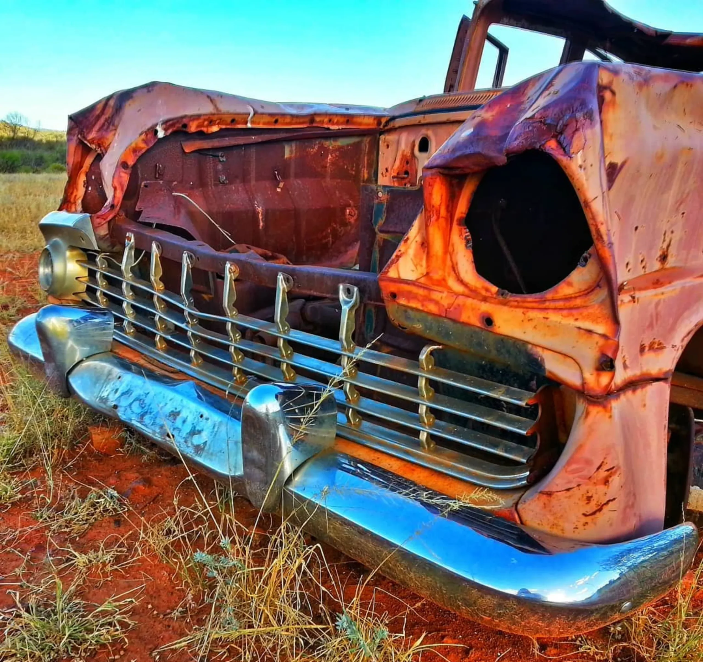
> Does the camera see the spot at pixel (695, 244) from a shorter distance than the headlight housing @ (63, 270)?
Yes
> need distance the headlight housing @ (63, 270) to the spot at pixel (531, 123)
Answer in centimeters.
169.8
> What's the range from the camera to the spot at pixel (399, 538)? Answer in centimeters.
198.3
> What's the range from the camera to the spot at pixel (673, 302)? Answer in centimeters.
193.4
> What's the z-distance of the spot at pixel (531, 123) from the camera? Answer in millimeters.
1837
